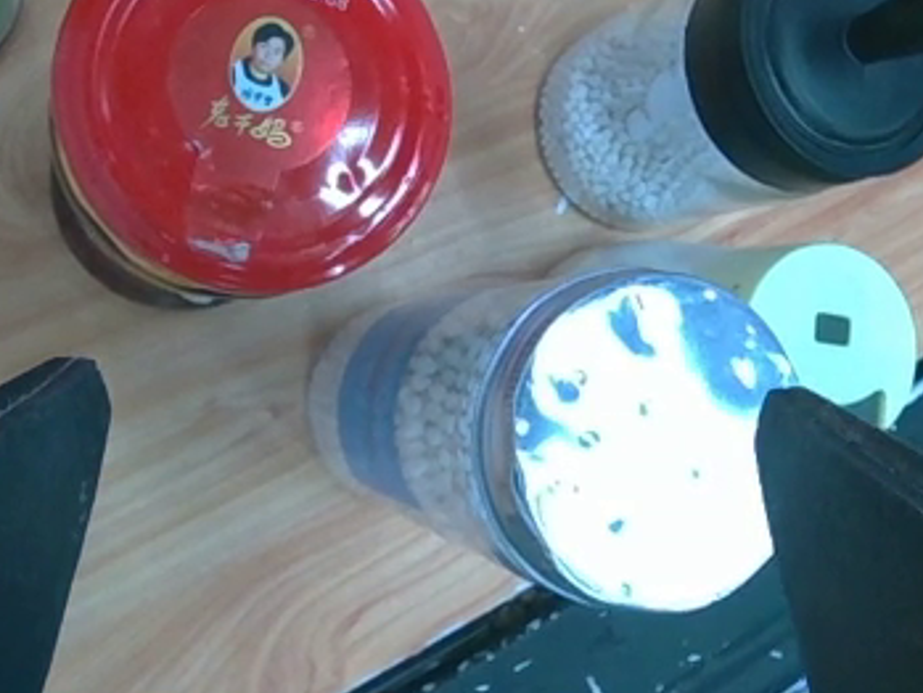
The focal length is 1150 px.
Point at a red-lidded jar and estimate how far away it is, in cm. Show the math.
Location: (249, 67)
Endpoints: (51, 106), (450, 95)
Apparent size = √((450 − 51)² + (106 − 95)²) = 399 px
Actual size ≈ 6.5 cm
Distance from the camera = focal length × actual size ÷ apparent size = 1150 × 6.5 ÷ 399 = 18.7 cm
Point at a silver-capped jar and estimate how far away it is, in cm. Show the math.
Location: (538, 411)
Endpoints: (526, 574), (568, 281)
Apparent size = √((568 − 526)² + (574 − 281)²) = 296 px
Actual size ≈ 4.9 cm
Distance from the camera = focal length × actual size ÷ apparent size = 1150 × 4.9 ÷ 296 = 19.0 cm
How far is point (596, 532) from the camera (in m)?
0.182
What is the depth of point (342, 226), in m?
0.188
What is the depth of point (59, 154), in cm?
18.6
